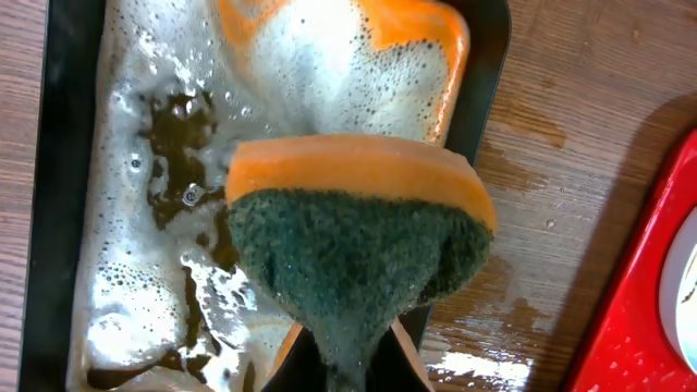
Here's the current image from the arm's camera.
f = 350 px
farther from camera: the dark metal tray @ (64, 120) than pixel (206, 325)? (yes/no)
No
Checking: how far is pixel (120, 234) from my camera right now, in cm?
Close to 18.3 centimeters.
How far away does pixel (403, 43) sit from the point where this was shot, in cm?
It's 18.4 centimeters away.
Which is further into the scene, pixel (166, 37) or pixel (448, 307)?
Pixel (448, 307) is deeper.
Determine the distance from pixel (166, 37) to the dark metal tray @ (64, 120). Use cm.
About 5.8 centimeters.
